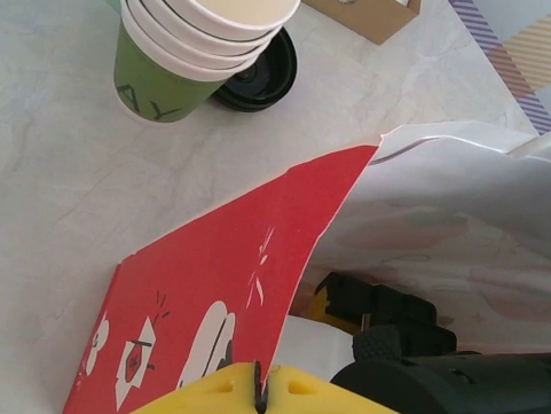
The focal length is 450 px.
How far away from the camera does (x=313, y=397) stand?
2.94 inches

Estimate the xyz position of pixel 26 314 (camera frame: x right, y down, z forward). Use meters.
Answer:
(-0.160, 0.069, 0.280)

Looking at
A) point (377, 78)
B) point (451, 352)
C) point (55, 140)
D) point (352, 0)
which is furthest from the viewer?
point (377, 78)

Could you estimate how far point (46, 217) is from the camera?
30.0 cm

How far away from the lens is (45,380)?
10.85 inches

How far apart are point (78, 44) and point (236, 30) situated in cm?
17.8

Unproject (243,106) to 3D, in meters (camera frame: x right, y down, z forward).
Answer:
(-0.027, -0.084, 0.377)

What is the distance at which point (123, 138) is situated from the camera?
1.117 feet

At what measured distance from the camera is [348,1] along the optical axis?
463 mm

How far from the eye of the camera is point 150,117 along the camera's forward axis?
33.6cm

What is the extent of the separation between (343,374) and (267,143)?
30.1 centimetres

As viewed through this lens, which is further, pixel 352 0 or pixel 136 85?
pixel 352 0

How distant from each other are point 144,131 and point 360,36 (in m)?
0.28

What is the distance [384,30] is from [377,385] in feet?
1.49

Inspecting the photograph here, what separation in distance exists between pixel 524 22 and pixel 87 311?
26.10 inches

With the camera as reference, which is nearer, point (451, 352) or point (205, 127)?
point (451, 352)

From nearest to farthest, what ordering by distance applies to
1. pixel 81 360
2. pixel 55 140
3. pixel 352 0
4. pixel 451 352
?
pixel 451 352 < pixel 81 360 < pixel 55 140 < pixel 352 0

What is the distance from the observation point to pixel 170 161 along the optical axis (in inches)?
13.95

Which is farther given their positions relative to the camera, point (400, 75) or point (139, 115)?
point (400, 75)

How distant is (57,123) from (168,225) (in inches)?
4.26

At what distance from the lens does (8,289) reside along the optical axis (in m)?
0.28

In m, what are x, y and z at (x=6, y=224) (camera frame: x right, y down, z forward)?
(-0.177, 0.011, 0.287)

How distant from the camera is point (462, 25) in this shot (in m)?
0.60
